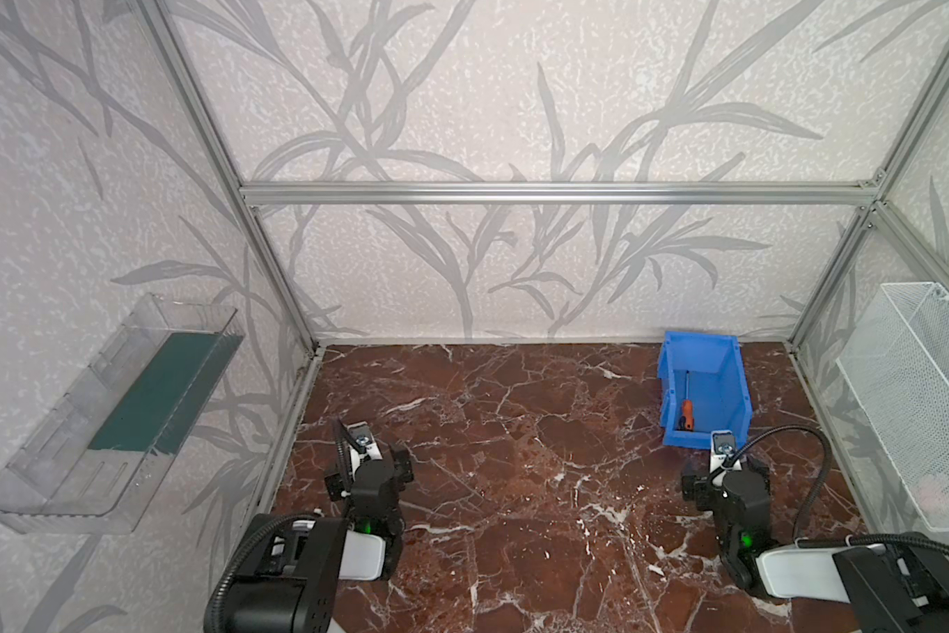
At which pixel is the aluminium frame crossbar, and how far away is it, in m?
(858, 193), 0.960 m
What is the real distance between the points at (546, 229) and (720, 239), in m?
0.36
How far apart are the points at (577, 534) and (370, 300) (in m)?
0.70
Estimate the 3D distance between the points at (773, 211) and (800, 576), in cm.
73.1
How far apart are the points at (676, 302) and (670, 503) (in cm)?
48.6
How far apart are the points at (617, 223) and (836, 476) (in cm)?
66.4
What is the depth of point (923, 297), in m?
0.83
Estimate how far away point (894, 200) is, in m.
0.95
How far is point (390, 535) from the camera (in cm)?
75.0
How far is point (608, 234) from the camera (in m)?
1.07
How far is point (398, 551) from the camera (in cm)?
74.4
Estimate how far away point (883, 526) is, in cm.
98.6
